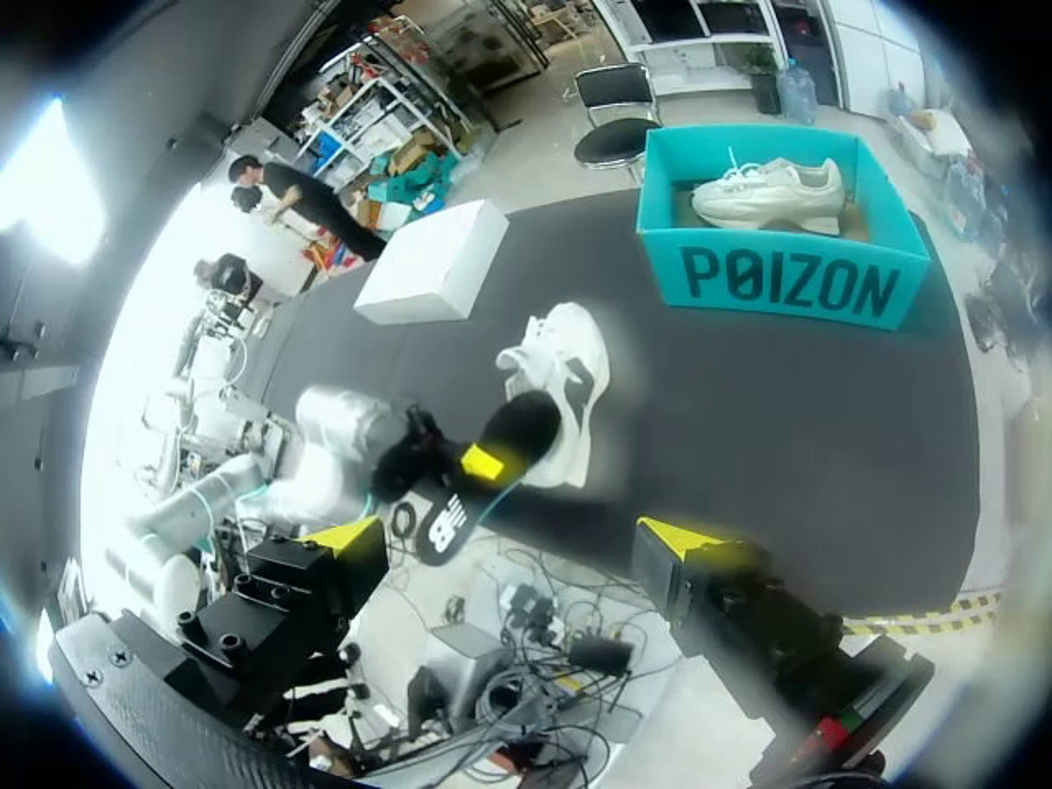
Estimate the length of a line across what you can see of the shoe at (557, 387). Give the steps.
True span: about 25.0 cm
Opposite edges: (543, 320), (580, 487)
Apparent span = sqrt((580 - 543)^2 + (487 - 320)^2) = 171 px
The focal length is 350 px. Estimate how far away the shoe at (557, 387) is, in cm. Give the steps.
Distance from the camera = focal length * true span / apparent span = 350 * 25.0 / 171 = 51.2 cm
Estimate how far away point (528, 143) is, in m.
2.495
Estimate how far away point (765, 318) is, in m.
0.393
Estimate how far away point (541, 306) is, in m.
0.625
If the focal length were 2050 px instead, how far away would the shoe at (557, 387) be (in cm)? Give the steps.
Distance from the camera = focal length * true span / apparent span = 2050 * 25.0 / 171 = 299.7 cm
